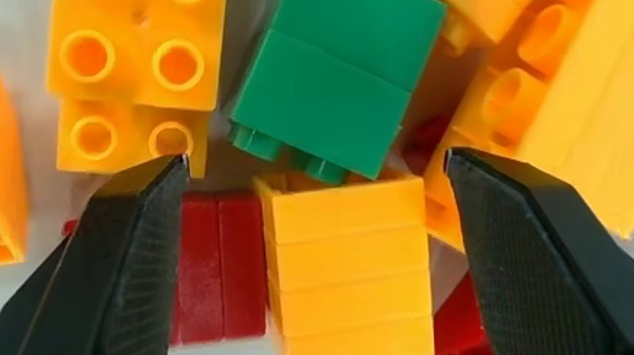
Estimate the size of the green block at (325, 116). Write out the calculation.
Real size: about 3.1 cm
Opposite edges: (245, 84), (390, 142)
Size in the image = sqrt((390 - 245)^2 + (142 - 84)^2) = 156 px
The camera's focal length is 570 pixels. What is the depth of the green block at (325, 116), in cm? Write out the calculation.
Depth = focal length * real size / size in the image = 570 * 3.1 / 156 = 11.3 cm
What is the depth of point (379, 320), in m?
0.116
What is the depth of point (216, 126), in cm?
13.1
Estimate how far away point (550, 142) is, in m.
0.111
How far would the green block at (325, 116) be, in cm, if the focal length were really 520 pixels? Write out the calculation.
Depth = focal length * real size / size in the image = 520 * 3.1 / 156 = 10.3 cm
